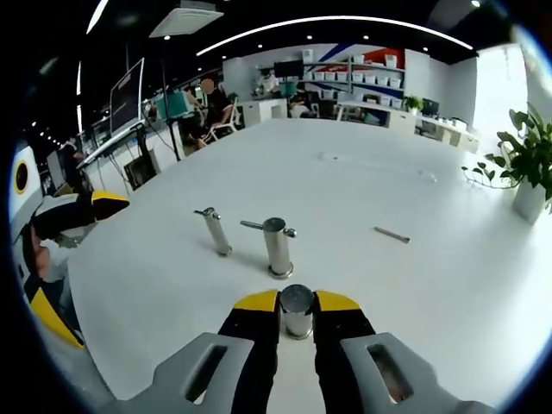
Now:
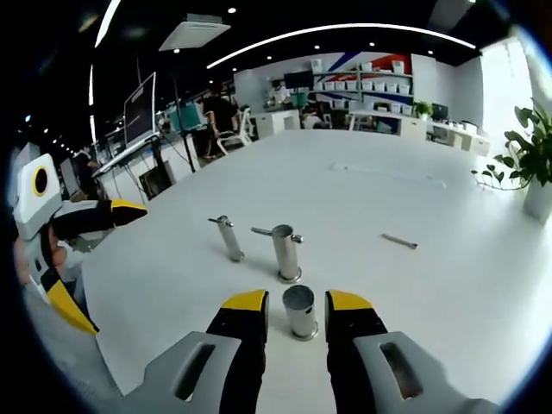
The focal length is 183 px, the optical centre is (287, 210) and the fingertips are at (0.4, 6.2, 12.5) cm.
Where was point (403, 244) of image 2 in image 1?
[395, 237]
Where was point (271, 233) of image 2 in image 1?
[262, 226]
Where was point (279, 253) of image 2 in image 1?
[269, 247]
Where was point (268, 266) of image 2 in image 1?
[258, 260]
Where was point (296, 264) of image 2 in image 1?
[288, 259]
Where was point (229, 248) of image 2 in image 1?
[217, 242]
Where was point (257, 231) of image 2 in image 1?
[247, 224]
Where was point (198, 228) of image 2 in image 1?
[184, 221]
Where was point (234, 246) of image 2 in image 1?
[221, 239]
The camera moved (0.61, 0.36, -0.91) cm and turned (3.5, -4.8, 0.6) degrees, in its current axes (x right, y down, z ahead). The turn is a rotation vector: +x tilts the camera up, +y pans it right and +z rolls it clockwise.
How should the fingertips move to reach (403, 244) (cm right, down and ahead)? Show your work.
Same point in image 1: (395, 237)
Lens distortion: too large to triangulate
Depth ≈ 20.3 cm
Right of the camera ≈ 15.3 cm
Down from the camera ≈ 4.5 cm
Offset = (right, down, depth) − fingertips = (15.3, 4.5, 20.3) − (0.4, 6.2, 12.5) = (14.9, -1.7, 7.8) cm
Between the fingers? no
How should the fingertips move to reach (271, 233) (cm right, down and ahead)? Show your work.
Same point in image 1: (262, 226)
Lens distortion: small
Corrected for the turn = (262, 226) rotated by (-3.5, 4.8, -0.6) degrees = (278, 237)
Shift in x = 278 − 271 = 7 px, too small to triangulate
Depth ≈ 16.3 cm
Right of the camera = (x − centre x) × depth / focal length = (271 − 287) × 16.3 / 183 = -1.4 cm
Down from the camera = (y − centre y) × depth / focal length = (233 − 210) × 16.3 / 183 = 2.0 cm
Offset = (right, down, depth) − fingertips = (-1.4, 2.0, 16.3) − (0.4, 6.2, 12.5) = (-1.8, -4.2, 3.8) cm
Between the fingers? no
